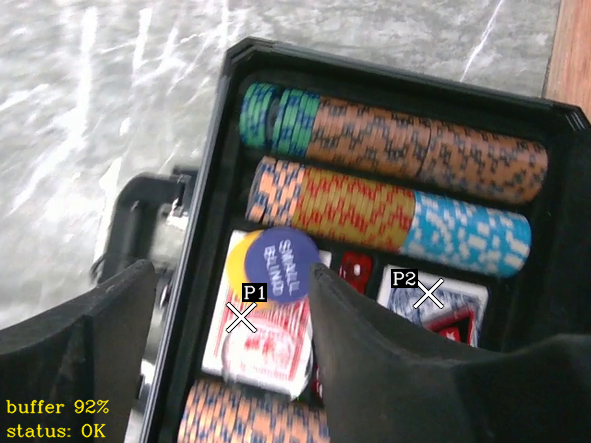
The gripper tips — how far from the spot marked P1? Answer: approx. 4.5 inches
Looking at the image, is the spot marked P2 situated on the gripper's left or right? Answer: right
